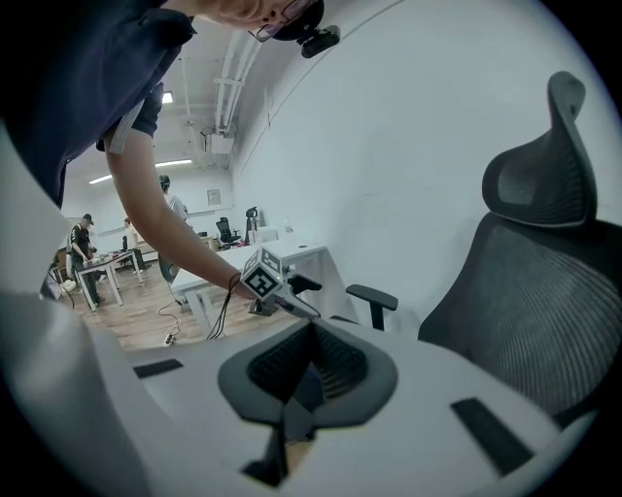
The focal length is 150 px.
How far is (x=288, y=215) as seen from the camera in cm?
141.4

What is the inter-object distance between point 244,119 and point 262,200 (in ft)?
6.424

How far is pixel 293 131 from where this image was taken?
40.73 inches

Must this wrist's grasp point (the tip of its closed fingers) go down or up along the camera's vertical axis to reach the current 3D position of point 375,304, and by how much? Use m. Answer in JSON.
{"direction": "down", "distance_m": 0.180}

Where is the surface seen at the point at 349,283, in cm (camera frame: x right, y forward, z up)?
(25.1, 88.1, -21.4)

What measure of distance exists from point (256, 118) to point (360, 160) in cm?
214.7

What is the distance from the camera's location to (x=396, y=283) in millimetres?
615

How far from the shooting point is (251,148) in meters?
2.067

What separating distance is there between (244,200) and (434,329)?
11.772ft

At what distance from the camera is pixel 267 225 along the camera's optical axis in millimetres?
2015

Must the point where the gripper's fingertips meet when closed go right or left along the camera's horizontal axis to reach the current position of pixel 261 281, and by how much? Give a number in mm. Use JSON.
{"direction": "left", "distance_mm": 83}

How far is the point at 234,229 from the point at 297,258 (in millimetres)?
4715

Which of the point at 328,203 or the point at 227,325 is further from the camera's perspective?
the point at 227,325

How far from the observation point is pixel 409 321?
1.867 feet

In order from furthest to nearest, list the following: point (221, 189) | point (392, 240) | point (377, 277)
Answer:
1. point (221, 189)
2. point (377, 277)
3. point (392, 240)

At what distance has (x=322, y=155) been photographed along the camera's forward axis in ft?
2.777

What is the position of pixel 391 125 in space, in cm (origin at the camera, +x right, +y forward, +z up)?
(34.6, 45.8, 52.5)

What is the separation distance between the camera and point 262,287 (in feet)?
0.891

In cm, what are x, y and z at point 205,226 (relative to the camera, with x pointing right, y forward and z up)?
(-340.6, 420.2, 76.2)

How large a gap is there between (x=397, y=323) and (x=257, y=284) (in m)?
0.721

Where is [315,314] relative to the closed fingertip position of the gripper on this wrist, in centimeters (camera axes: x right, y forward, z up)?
(2.1, 19.9, -8.8)

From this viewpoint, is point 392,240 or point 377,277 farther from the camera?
point 377,277

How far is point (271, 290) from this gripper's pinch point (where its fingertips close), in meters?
0.181

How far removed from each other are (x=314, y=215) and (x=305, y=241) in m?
0.249

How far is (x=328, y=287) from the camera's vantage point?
3.560 ft

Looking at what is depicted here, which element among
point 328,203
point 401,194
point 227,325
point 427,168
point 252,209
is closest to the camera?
point 427,168

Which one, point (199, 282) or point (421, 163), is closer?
point (421, 163)
